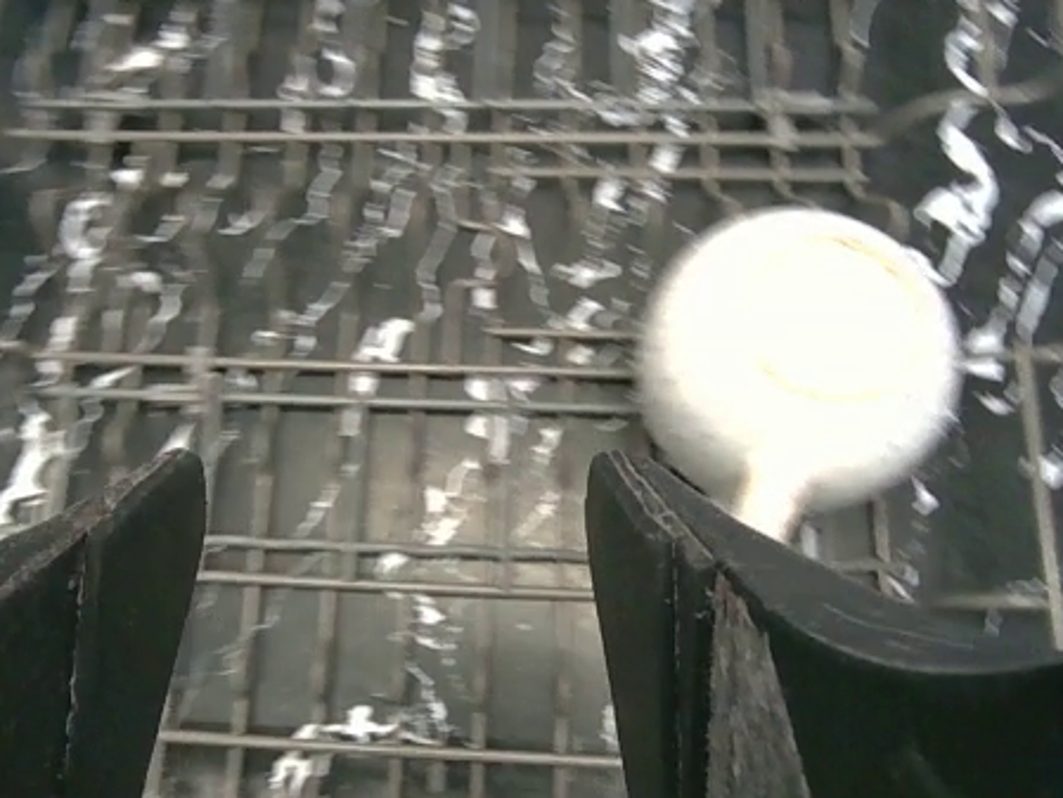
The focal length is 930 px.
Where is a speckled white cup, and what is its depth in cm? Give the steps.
Pixel: (801, 351)
Edges: (649, 434), (937, 290)
Apparent size = √((937 − 649)² + (434 − 290)²) = 322 px
Actual size ≈ 9.6 cm
Distance = focal length × actual size / apparent size = 930 × 9.6 / 322 = 27.7 cm
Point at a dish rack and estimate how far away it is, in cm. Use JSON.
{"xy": [358, 98], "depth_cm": 41.0}
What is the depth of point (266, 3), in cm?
42.7
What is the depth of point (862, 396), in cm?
26.1
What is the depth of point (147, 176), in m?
0.407
